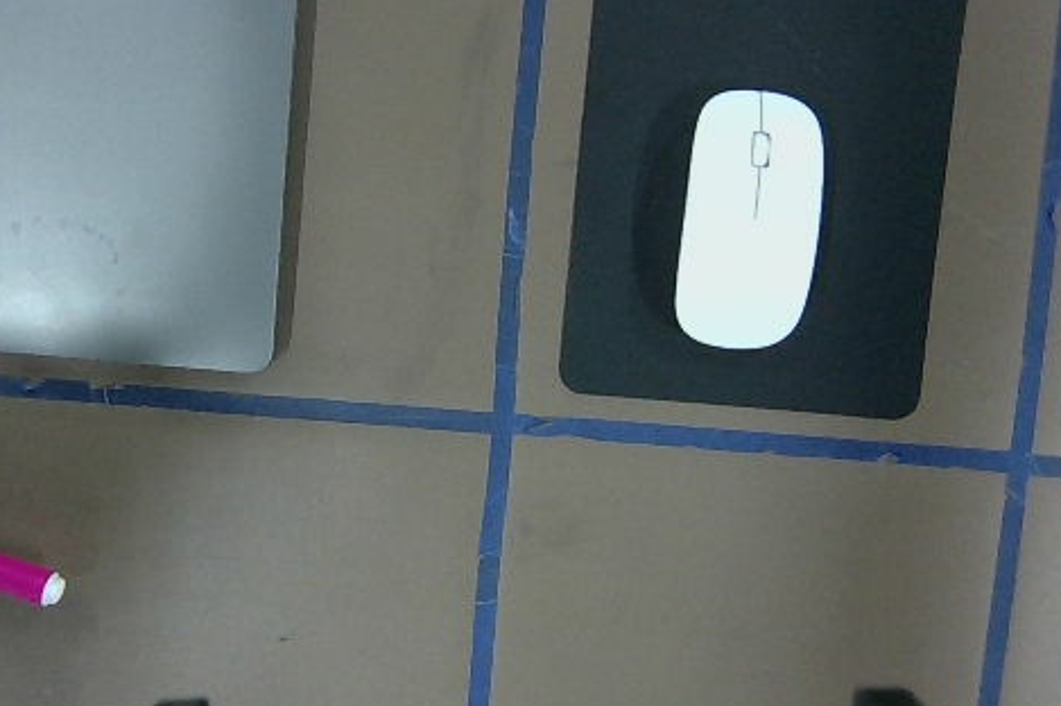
the mouse at column 756, row 148 longest visible dimension - 11.3 centimeters.
the mouse at column 756, row 148 grip opening - 5.8 centimeters.
